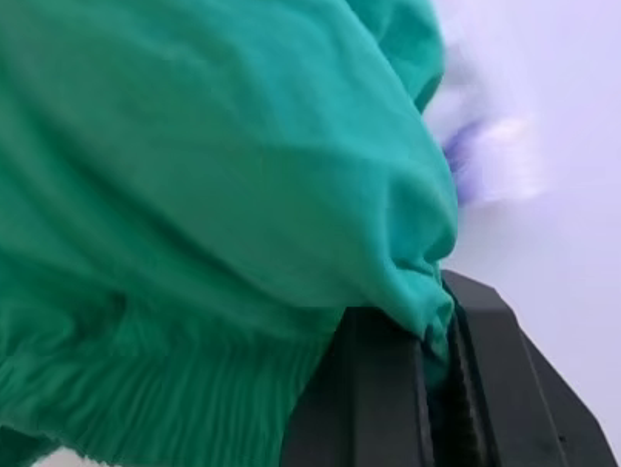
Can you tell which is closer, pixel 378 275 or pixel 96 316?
pixel 378 275

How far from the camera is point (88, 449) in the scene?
10.0 cm

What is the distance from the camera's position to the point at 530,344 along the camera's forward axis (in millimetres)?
75

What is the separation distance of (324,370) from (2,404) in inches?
2.26

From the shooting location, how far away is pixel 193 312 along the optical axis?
0.323 feet

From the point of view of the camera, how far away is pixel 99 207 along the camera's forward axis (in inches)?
3.86

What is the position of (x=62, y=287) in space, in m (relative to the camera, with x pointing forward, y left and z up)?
(0.102, 0.041, -0.009)

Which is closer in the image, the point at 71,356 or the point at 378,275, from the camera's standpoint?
the point at 378,275

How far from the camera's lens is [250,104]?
0.07 m

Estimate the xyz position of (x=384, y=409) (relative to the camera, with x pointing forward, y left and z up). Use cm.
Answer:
(6.7, -0.8, -2.0)

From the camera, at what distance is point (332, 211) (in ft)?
0.24

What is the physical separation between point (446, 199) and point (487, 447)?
0.104 ft

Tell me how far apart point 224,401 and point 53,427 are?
0.03 m

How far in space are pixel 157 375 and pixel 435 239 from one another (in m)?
0.05

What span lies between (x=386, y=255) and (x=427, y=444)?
0.02m

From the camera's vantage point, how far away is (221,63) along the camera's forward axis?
7.2 centimetres

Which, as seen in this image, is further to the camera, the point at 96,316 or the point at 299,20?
the point at 96,316

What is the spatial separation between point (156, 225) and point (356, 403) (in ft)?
0.14

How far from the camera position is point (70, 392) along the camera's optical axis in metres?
0.10

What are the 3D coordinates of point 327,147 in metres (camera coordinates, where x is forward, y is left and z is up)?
(0.071, -0.002, 0.010)

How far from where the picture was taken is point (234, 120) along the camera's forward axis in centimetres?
7.3
